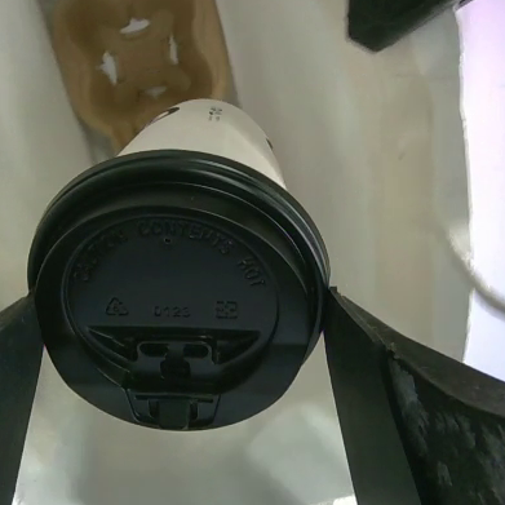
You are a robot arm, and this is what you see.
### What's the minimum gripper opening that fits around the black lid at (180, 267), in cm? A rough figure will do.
8 cm.

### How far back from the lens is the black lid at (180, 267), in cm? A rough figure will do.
13 cm.

